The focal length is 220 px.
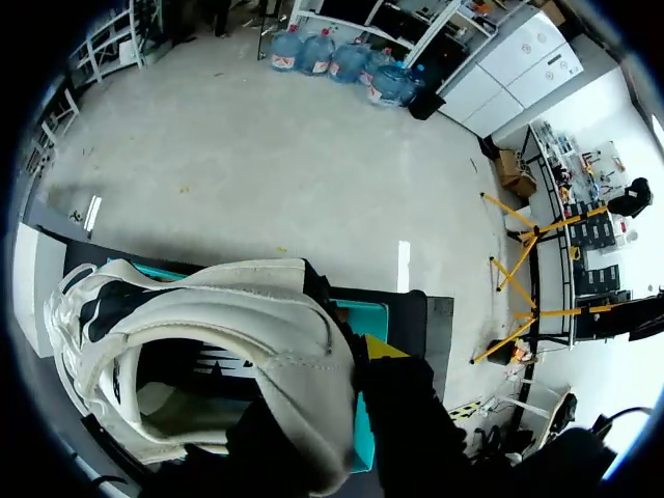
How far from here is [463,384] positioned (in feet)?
4.45

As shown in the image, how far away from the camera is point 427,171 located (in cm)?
161.8

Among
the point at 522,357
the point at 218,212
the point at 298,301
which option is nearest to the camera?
the point at 298,301

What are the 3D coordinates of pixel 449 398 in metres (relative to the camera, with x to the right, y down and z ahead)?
(0.798, 1.121, 1.298)

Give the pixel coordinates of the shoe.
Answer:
[240, 312]

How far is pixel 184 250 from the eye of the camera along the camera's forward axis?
0.97 m

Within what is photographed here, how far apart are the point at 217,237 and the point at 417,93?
2081 millimetres

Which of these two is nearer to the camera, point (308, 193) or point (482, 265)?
point (308, 193)

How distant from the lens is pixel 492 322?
1.56m

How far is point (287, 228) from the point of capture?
3.884 ft

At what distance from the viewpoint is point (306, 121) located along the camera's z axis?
1351 millimetres

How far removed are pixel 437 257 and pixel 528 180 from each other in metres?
1.80

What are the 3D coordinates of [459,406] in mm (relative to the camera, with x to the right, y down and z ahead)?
(923, 1249, 1312)

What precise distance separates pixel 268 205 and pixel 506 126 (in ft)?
8.97

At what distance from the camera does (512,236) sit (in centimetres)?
188.4

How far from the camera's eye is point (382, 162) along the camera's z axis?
148.0cm

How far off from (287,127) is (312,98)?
0.41 m

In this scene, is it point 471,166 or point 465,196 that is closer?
point 465,196
